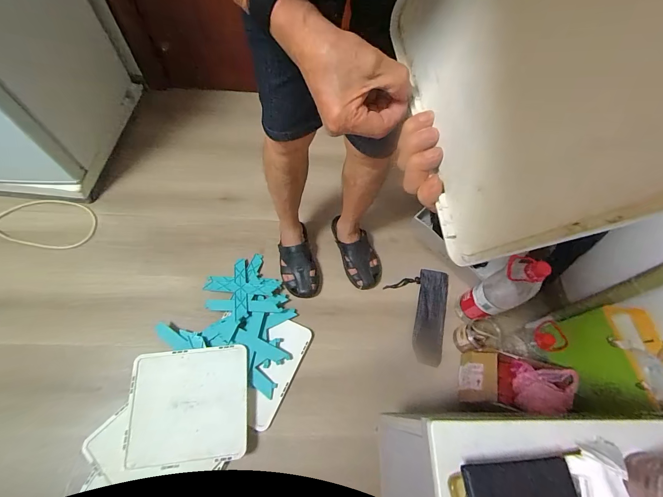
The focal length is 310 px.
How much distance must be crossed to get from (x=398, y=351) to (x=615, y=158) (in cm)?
78.6

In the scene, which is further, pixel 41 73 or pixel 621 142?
pixel 41 73

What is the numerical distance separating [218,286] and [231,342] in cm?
16.5

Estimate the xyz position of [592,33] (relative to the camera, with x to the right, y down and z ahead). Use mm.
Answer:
(139, -115, 163)

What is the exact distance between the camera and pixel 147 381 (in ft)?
2.223

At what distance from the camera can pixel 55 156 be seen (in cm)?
79.8

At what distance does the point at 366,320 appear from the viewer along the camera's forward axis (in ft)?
2.975

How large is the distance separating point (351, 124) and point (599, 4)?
6.66 inches

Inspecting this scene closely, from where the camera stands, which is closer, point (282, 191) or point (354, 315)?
point (282, 191)

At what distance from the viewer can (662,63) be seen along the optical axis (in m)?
0.137

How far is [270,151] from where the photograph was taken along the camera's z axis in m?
0.623

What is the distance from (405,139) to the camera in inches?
11.25

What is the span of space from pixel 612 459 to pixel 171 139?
1323 mm

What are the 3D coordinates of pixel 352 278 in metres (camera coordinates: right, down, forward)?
(0.060, 0.087, 0.871)

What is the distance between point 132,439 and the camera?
636 millimetres

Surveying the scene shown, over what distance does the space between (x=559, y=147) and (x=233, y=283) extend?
0.781 m

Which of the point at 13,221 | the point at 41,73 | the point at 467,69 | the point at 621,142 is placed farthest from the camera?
the point at 13,221

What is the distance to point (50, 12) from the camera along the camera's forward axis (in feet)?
2.620

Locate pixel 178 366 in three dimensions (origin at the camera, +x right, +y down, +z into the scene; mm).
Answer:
(-355, 274, 706)

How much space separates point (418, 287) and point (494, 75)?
76.0cm

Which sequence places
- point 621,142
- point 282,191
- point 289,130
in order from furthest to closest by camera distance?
point 282,191 > point 289,130 > point 621,142

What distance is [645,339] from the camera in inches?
24.48

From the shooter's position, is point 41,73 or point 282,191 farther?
point 41,73
